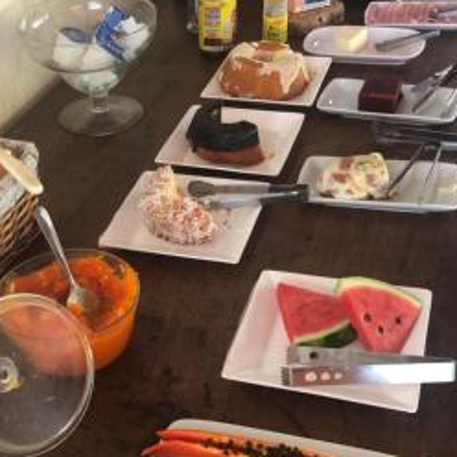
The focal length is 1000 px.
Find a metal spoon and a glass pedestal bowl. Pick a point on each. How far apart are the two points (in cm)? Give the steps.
Metal spoon: pixel (58, 249), depth ~ 114.4 cm
Glass pedestal bowl: pixel (89, 58), depth ~ 153.6 cm
Gap across the image ~ 32.4 cm
Depth gap = 153.6 - 114.4 = 39.2 cm
Straight-line distance = sqrt(gap across the image**2 + depth gap**2) = sqrt(32.4**2 + 39.2**2) = 50.9 cm
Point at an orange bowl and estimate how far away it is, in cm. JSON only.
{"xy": [94, 279], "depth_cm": 119.2}
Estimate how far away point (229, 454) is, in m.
1.015
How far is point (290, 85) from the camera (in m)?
1.604
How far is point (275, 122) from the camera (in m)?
1.548
